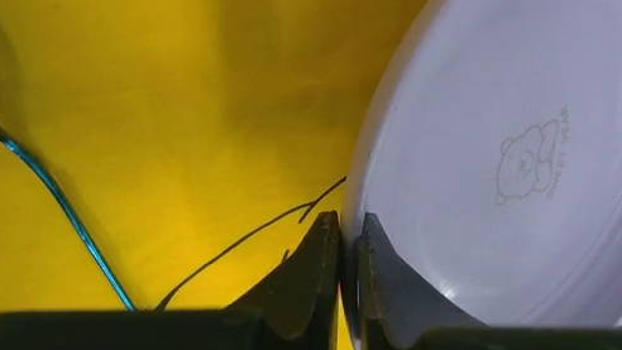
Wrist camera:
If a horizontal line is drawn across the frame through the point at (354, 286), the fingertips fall above it.
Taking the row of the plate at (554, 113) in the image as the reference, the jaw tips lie below it.
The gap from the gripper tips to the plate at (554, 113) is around 10 centimeters.
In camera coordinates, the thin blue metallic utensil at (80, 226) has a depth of 15 centimeters.
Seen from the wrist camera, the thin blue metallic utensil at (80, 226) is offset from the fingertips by 8 centimeters left.
